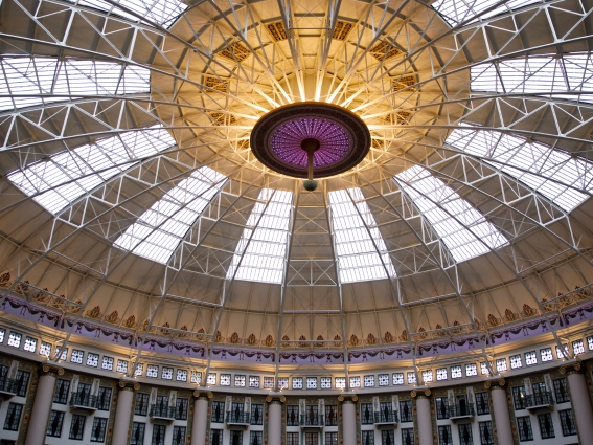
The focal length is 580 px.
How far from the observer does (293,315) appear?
56.5 metres

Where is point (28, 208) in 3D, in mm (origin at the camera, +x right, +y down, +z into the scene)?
(-19307, -980, 42569)

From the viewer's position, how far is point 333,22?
91.5 feet

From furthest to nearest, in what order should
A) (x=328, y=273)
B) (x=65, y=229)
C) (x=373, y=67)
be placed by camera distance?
(x=328, y=273) → (x=65, y=229) → (x=373, y=67)

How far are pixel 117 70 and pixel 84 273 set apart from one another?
20.0m

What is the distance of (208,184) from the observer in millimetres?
45939

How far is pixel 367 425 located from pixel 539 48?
119 feet

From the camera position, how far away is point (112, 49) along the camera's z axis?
110 feet

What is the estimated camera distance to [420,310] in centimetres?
5439

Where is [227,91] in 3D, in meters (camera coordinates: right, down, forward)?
(-4.08, -7.73, 34.73)

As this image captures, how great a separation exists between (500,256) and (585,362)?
10.1 meters

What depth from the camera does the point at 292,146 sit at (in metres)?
34.5

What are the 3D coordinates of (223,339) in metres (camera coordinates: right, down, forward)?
(-6.87, 11.01, 55.01)

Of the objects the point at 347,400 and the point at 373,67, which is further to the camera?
the point at 347,400

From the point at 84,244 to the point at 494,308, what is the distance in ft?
116

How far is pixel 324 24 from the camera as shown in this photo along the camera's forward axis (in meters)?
32.8

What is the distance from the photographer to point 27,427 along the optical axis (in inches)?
1696

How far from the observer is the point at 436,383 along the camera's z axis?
51311 mm

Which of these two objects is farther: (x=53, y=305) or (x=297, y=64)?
(x=53, y=305)

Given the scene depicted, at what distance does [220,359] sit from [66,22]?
32882 mm

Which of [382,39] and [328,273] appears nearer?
[382,39]

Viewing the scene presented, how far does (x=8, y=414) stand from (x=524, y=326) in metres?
40.9

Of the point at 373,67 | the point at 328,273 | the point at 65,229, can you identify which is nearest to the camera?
the point at 373,67
